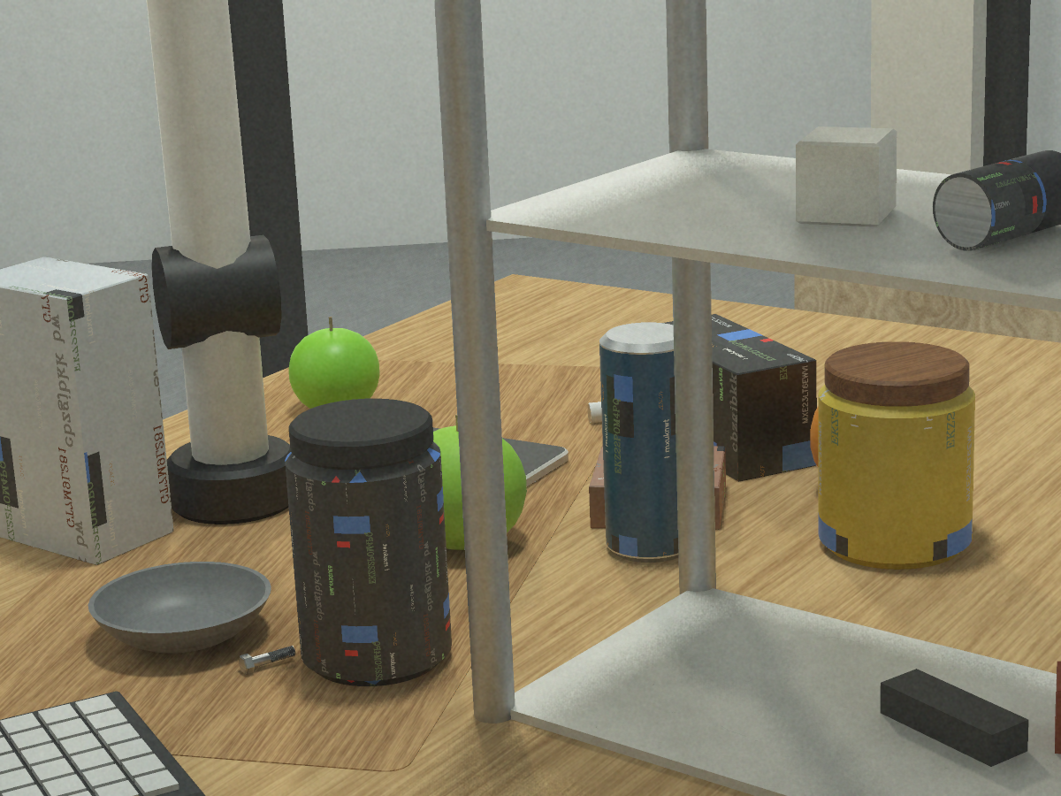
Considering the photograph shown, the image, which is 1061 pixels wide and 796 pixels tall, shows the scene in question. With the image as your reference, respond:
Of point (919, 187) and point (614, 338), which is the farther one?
point (614, 338)

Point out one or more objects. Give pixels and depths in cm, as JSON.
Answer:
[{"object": "can", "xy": [639, 441], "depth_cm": 123.8}, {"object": "battery", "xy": [999, 201], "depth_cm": 89.0}]

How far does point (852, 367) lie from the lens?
123.2 cm

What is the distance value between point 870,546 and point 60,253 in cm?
377.9

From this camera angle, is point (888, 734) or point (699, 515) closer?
point (888, 734)

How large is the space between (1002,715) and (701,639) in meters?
0.19

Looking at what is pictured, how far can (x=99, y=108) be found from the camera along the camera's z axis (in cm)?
468.9

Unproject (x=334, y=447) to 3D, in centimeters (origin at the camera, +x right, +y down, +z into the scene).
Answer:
(-9.8, 2.5, 107.7)

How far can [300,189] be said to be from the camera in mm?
4776

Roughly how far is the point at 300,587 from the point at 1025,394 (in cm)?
64.0

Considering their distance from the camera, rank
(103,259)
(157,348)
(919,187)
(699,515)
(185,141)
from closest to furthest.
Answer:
(919,187) < (699,515) < (185,141) < (157,348) < (103,259)

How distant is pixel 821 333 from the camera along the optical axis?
1.70 meters

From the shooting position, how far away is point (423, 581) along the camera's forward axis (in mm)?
1108

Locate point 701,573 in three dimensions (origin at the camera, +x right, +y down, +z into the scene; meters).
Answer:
(0.096, 0.098, 1.204)

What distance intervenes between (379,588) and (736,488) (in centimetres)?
35.3

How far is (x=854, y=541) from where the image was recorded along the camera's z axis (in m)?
1.24

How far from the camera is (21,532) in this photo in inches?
52.42

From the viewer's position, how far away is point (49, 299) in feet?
4.11
